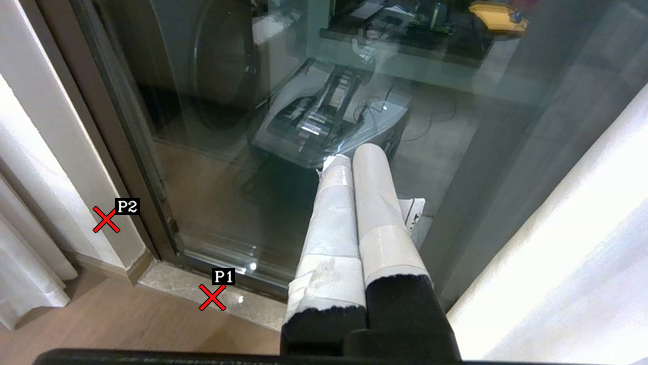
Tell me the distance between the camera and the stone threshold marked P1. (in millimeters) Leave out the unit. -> 963
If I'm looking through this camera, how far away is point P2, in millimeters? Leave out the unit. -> 851
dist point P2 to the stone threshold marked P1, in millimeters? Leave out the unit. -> 361
